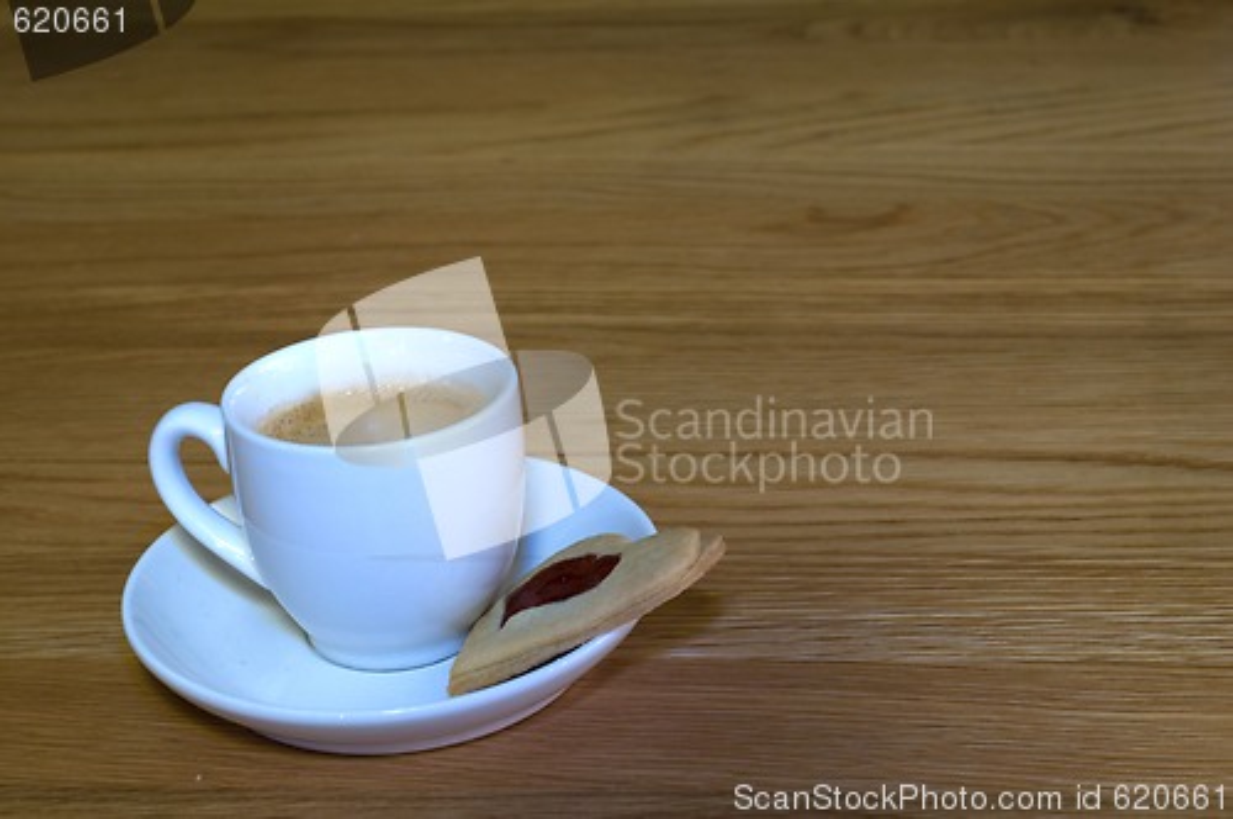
[request] Could you estimate how far the cookie located at 580,600 is from the camera?
[reply] 0.560 metres
[request] The white coffee cup located at 363,502 — how wide is it in reality?
[reply] 0.074 metres
[request] Can you estimate how far the white saucer located at 326,696 is from the cup rim located at 366,447?
[reply] 0.062 metres
[request] the white saucer located at 326,696 vs the cookie located at 580,600, which is bigger irl
[reply] The white saucer
